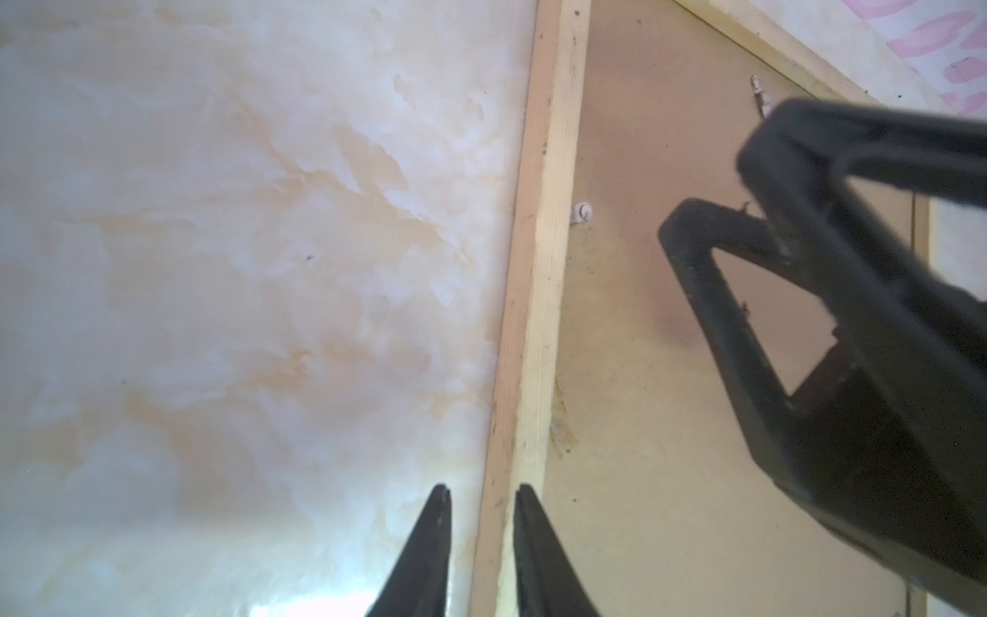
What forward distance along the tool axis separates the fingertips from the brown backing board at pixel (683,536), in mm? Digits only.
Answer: 40
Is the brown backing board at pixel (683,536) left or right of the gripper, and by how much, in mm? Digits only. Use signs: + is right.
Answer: 100
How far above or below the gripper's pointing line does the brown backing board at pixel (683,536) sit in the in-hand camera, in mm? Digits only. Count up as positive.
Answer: -79
